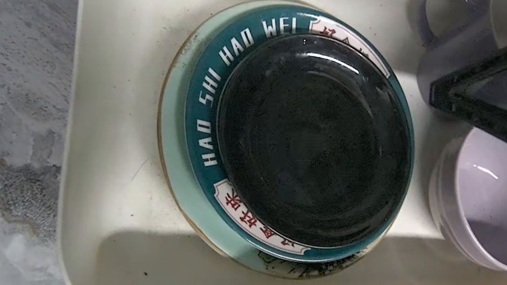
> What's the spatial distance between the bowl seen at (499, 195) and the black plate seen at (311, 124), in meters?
Approx. 0.181m.
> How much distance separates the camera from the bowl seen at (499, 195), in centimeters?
Approx. 31.9cm.
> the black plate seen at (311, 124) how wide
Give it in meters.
Approx. 0.154m.
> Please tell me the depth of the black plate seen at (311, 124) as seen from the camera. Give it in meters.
Approx. 0.279m.
